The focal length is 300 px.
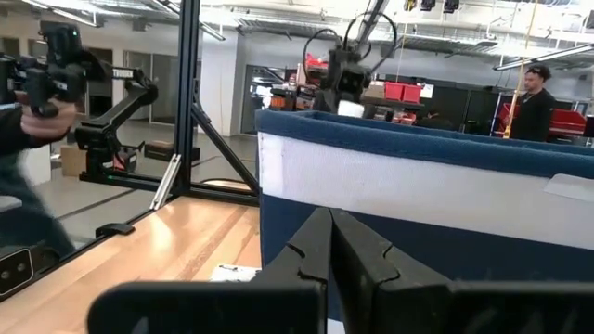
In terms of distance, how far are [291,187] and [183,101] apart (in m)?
0.65

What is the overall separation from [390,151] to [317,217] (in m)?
0.06

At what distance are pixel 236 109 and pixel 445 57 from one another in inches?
131.98

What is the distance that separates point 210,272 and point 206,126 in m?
0.39

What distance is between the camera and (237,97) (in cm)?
511.3

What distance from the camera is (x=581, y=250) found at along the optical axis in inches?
5.25

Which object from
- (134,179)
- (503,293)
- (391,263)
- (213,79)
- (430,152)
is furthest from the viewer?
(213,79)

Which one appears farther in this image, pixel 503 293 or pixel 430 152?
pixel 430 152

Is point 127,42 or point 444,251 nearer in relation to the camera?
point 444,251

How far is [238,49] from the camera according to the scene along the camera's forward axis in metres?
5.03

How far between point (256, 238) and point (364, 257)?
0.53m

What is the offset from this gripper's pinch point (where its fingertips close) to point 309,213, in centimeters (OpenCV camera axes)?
(-0.5, 0.4, 3.6)

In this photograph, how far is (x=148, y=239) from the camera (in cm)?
52.6

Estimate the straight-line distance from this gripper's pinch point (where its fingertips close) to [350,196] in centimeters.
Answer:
3.4

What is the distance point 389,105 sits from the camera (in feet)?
6.78

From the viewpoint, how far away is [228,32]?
4.99 meters

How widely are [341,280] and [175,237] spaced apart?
53.0 centimetres

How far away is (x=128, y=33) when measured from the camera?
15.878 feet

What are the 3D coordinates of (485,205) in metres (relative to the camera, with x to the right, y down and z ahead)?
(0.084, 0.017, 0.133)

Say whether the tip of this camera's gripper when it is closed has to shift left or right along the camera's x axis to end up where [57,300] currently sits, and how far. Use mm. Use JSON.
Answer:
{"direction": "left", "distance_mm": 302}

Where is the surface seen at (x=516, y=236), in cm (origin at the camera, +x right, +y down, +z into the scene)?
(9.9, 3.1, 13.5)

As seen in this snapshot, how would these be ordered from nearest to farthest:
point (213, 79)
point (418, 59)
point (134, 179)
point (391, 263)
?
point (391, 263)
point (134, 179)
point (418, 59)
point (213, 79)

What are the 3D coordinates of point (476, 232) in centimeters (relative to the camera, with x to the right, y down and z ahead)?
(8.1, 2.9, 13.6)

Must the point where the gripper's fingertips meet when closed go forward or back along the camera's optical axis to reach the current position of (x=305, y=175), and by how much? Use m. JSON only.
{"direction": "forward", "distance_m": 0.033}

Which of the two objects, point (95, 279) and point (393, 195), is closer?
point (393, 195)

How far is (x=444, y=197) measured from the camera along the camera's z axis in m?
0.13

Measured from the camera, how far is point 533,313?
0.04m
